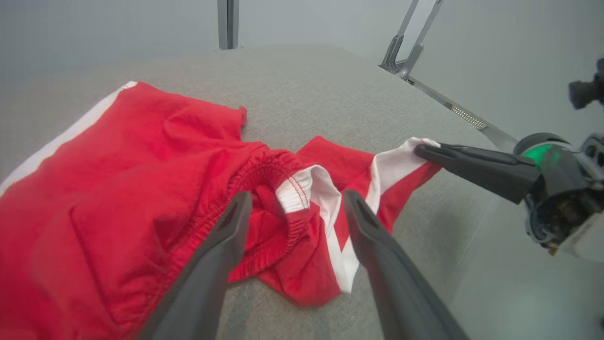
how far the point at column 266, row 291 from the waistband at column 255, row 174
No need to be exact. Don't use digits. Eight centimetres
which is deeper the point at column 209, row 282 or the waistband at column 255, row 174 The waistband at column 255, row 174
Tell me: the point at column 405, row 291 or the point at column 97, row 230, which is nearer the camera? The point at column 405, row 291
Does the camera see the point at column 317, row 287 at a greater distance than the point at column 118, row 297? Answer yes or no. Yes
